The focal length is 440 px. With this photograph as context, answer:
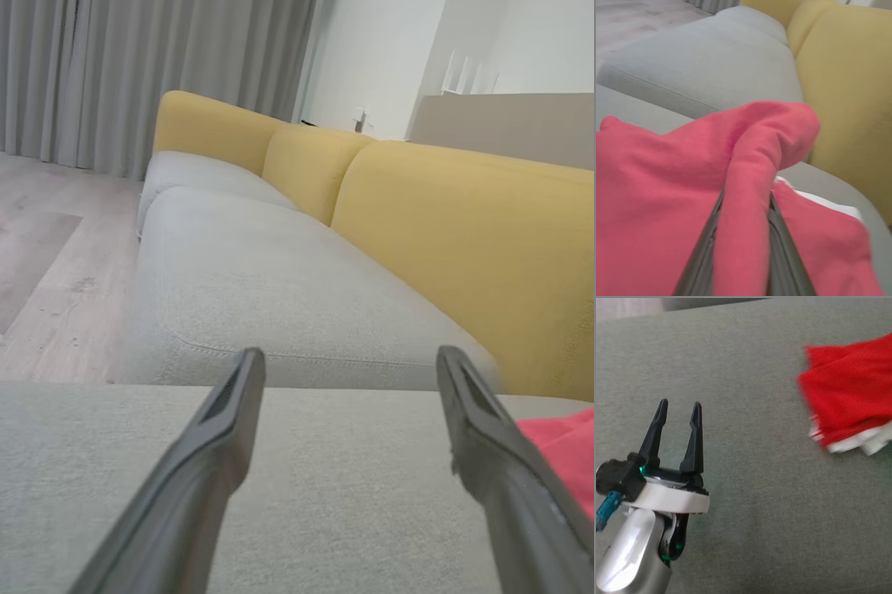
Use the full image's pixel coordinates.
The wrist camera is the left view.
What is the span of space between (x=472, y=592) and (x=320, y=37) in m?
3.552

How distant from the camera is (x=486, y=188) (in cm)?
89.4

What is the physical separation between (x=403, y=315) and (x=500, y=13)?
1.716 metres

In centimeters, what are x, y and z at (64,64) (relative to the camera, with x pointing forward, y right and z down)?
(311.8, -152.4, -153.2)

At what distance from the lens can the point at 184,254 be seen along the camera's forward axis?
0.783 metres

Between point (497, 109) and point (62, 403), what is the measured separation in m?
1.464

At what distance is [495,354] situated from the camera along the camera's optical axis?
76.4 cm

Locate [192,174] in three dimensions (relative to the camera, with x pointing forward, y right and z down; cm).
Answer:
(181.1, -40.6, -47.7)

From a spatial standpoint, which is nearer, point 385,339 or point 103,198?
point 385,339

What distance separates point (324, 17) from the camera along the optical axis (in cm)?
314.7

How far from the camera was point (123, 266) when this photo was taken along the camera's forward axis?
1.655 m

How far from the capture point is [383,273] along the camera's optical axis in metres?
1.005

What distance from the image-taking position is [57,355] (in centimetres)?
102.9

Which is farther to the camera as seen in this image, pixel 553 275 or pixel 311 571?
pixel 553 275

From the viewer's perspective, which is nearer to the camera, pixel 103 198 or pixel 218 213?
pixel 218 213

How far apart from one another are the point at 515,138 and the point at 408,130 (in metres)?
0.658

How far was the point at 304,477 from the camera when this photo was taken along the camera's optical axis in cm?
27.0

